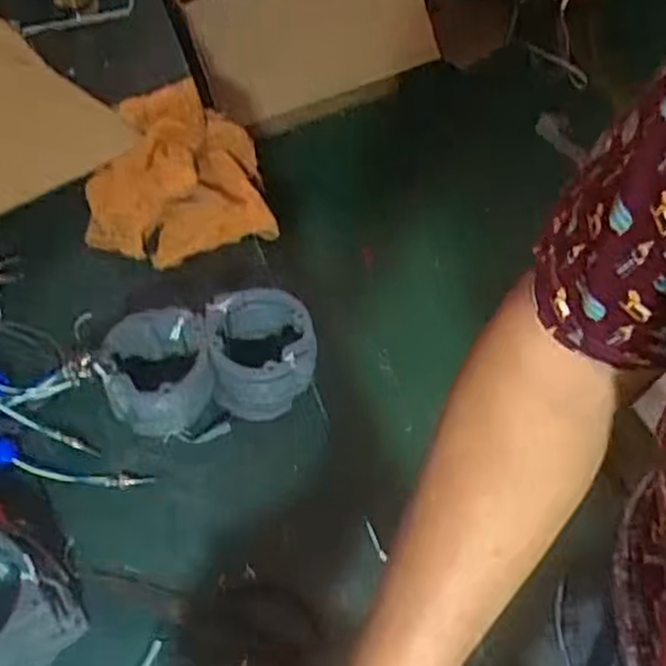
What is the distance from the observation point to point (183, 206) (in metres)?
0.869

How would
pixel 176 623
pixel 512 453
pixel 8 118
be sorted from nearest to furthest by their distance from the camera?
pixel 512 453, pixel 176 623, pixel 8 118

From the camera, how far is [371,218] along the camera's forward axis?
2135 mm

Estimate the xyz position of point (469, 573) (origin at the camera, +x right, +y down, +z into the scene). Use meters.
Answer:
(0.069, 0.121, 0.391)

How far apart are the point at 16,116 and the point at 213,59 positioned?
76.7 centimetres

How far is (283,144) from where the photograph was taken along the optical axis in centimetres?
202.3

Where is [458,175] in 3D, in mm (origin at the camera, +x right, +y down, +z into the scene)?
(353, -445, 2185)

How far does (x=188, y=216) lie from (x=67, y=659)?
45.9 centimetres

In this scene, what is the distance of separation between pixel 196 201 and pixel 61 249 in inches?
6.24

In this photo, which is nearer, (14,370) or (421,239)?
(14,370)

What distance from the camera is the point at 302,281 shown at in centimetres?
217.7

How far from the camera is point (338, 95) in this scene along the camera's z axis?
192.1 centimetres

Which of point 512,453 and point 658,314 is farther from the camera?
point 512,453

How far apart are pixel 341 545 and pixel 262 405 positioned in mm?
155

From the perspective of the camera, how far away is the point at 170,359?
2.627ft

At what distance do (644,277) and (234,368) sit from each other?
48.1cm

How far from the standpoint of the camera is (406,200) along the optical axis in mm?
2152

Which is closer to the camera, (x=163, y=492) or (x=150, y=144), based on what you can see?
(x=163, y=492)

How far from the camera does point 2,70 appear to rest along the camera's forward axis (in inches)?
37.38

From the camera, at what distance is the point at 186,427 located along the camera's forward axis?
75.0 centimetres

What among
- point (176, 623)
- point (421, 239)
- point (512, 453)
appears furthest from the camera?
point (421, 239)

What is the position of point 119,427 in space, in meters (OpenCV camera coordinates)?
(-0.208, 0.092, 0.756)

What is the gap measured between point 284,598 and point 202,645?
78mm
